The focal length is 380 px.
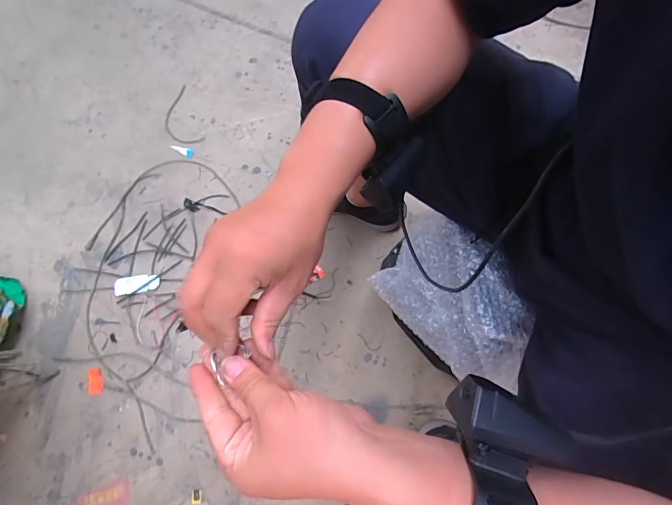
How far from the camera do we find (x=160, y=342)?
77.8 cm

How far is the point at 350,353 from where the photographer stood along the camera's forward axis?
2.542 ft

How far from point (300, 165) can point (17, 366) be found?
78.3cm

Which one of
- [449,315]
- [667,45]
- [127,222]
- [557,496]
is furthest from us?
[127,222]

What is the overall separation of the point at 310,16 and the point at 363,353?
593 millimetres

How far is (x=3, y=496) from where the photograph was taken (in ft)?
2.292

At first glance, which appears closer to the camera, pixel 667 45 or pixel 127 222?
pixel 667 45

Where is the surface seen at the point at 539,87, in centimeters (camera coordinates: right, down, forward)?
(20.9, -16.9, 39.3)

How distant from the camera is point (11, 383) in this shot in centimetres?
71.5

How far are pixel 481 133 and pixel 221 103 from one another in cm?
73.8

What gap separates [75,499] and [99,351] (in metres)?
0.261

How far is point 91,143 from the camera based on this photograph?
925 mm

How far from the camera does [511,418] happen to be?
0.735 ft

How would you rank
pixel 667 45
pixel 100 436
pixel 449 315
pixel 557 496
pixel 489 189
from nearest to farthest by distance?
pixel 667 45, pixel 557 496, pixel 489 189, pixel 449 315, pixel 100 436

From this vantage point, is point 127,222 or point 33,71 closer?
point 127,222

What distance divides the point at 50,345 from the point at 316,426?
794 mm

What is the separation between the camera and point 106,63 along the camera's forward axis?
3.458 feet

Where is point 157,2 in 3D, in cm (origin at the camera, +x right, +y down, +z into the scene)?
(-49.8, -69.7, 107.1)

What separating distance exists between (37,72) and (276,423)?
128.7 cm

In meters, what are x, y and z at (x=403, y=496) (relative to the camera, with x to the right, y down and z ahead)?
(0.037, 0.132, 0.208)

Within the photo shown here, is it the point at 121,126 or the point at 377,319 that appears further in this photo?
the point at 121,126

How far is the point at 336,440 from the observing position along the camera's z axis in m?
0.217

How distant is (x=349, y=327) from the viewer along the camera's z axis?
797 millimetres
